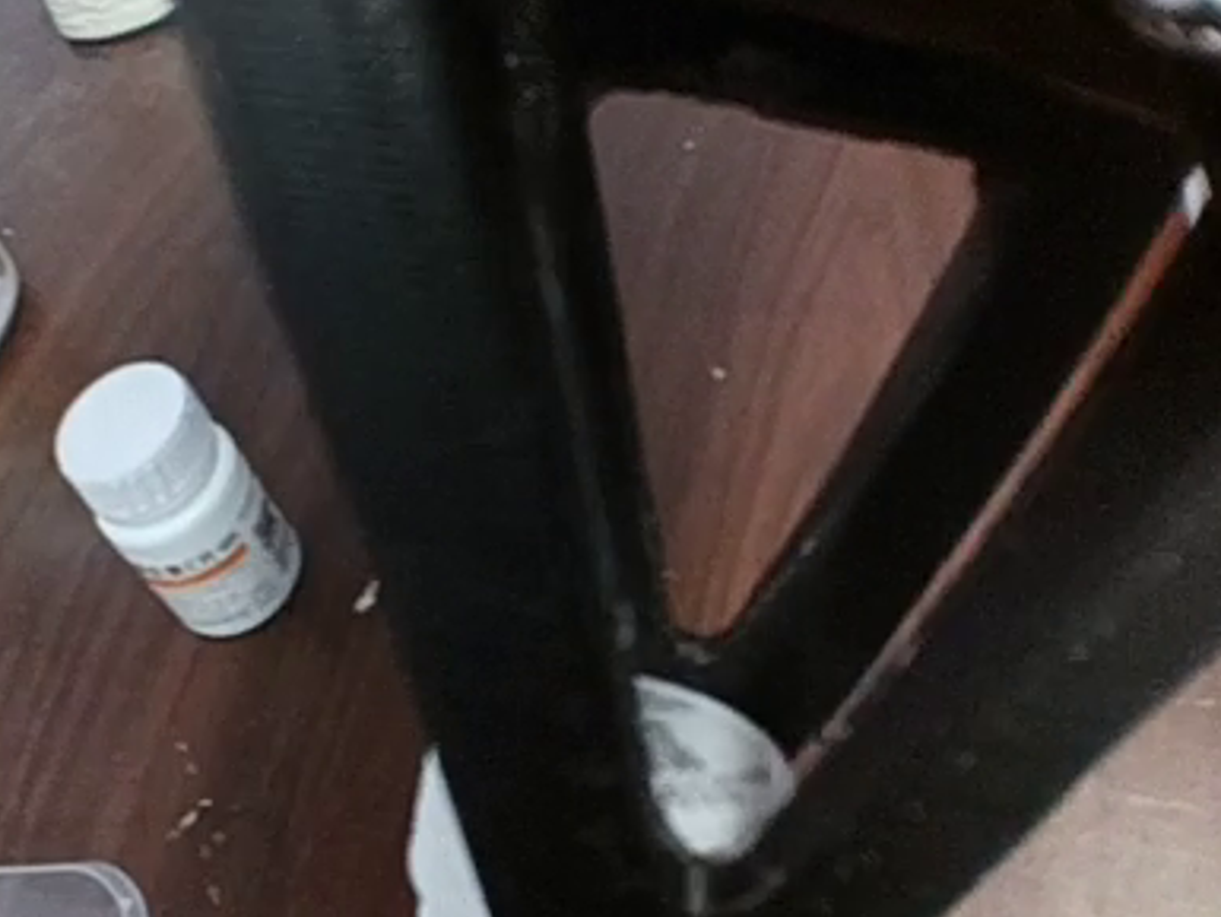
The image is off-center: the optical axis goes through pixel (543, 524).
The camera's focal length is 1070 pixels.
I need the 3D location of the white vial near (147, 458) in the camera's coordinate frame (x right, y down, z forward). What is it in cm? (-7.3, -1.2, 18.6)
